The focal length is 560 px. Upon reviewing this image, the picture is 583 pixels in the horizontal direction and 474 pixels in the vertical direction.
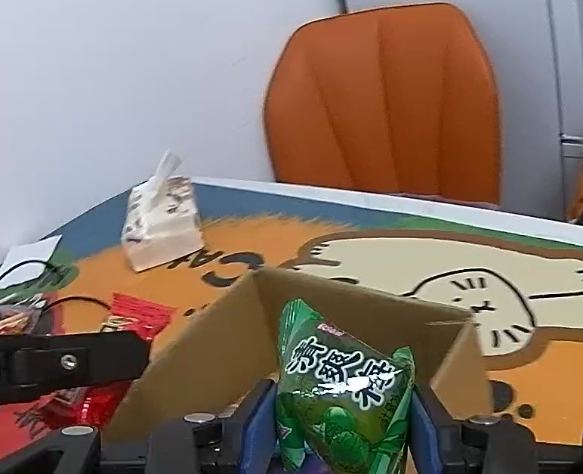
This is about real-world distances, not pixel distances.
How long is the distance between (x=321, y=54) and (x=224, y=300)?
885 millimetres

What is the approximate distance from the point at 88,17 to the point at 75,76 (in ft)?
0.335

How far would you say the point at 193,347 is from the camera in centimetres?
32.8

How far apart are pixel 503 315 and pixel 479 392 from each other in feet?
0.502

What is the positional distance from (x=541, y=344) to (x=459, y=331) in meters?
0.137

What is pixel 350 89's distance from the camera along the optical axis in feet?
3.667

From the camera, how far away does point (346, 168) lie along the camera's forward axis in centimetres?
116.1

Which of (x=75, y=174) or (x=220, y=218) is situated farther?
(x=75, y=174)

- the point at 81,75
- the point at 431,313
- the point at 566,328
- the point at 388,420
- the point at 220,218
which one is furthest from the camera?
the point at 81,75

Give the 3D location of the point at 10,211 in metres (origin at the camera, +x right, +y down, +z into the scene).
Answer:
(-0.440, -0.043, 0.805)

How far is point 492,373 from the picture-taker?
366mm

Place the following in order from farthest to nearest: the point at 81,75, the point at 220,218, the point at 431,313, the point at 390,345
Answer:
the point at 81,75
the point at 220,218
the point at 390,345
the point at 431,313

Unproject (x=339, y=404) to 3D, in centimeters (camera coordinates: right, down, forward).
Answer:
(1.1, 3.8, 12.4)

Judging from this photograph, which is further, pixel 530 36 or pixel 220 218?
pixel 530 36

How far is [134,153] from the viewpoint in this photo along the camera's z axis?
37.46 inches

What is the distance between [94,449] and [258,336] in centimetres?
28.7

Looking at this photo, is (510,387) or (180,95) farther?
(180,95)

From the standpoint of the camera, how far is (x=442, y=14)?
101.9 centimetres

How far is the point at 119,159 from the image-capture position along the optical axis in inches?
36.73

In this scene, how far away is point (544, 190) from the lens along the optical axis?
1.115m

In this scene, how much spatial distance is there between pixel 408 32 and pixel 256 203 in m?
0.562

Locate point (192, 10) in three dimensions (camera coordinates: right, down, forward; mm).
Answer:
(-187, -416, 977)

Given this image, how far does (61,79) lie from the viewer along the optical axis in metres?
0.830
